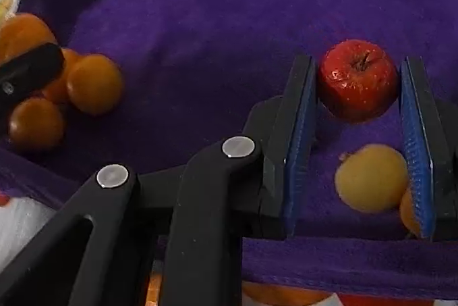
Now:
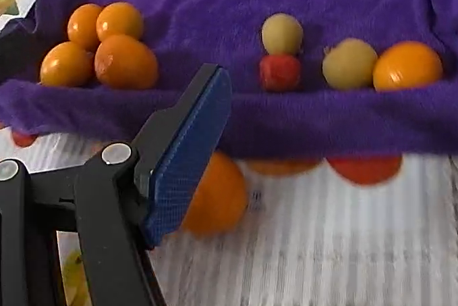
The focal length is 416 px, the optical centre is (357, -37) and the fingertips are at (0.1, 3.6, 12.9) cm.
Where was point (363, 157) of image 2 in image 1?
[383, 297]
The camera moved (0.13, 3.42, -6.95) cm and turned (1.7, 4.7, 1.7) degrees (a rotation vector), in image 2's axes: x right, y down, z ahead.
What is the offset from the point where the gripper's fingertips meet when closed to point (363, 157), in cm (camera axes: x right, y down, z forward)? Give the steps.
Same point in image 1: (383, 297)
Lens distortion: too large to triangulate
Depth by eye ≈ 18.6 cm
Right of the camera ≈ 0.3 cm
Down from the camera ≈ 9.4 cm
From the fingertips = (right, down, depth) - fingertips = (0.3, 9.4, 18.6) - (0.1, 3.6, 12.9) = (0.2, 5.8, 5.7) cm
Between the fingers? no
